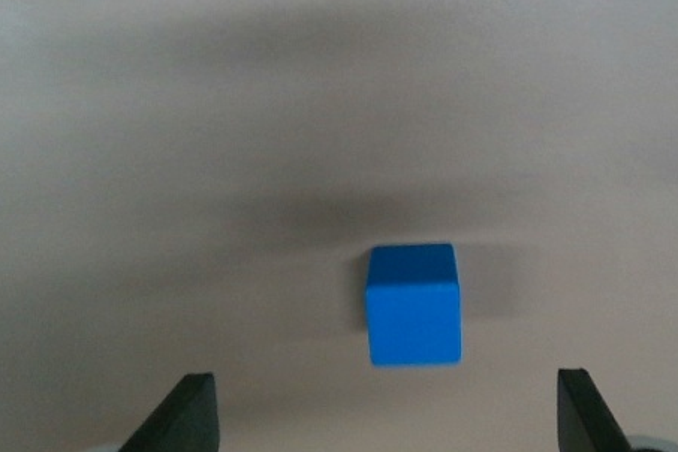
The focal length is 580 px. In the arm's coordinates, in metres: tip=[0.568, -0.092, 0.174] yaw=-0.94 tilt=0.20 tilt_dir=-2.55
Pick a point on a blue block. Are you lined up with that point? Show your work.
Blue block: pixel (413, 294)
Spot straight below the gripper: (405, 176)
Offset right in the picture ≈ 0.005 m
Offset up in the picture ≈ -0.048 m
Picture right, in the arm's axes = (cos(yaw), sin(yaw)) = (cos(-0.94), sin(-0.94)) = (0.590, -0.808)
Picture up, in the arm's axes = (-sin(yaw), cos(yaw)) = (0.808, 0.590)
Move = offset right × picture right + offset up × picture up = 0.005 × (0.590, -0.808) + (-0.048) × (0.808, 0.590) = (-0.036, -0.032) m
Goal = tip + move = (0.568, -0.092) + (-0.036, -0.032) = (0.532, -0.124) m
Length of the move = √((-0.036)² + (-0.032)²) = 0.048 m
Lined up (within 0.02 m)? 0.048 ≥ 0.02, so no
